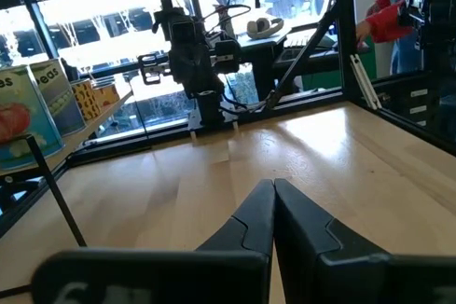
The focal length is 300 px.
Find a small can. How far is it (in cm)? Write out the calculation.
Position in the image: (82, 88)
Edge pixels: (80, 82), (93, 119)
Span in the image = √((93 − 80)² + (119 − 82)²) = 39 px
Actual span ≈ 6.0 cm
Distance = focal length × actual span ÷ span in the image = 300 × 6.0 ÷ 39 = 46.2 cm
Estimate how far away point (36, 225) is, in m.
0.499
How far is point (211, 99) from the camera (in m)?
0.747
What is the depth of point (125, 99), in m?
0.627
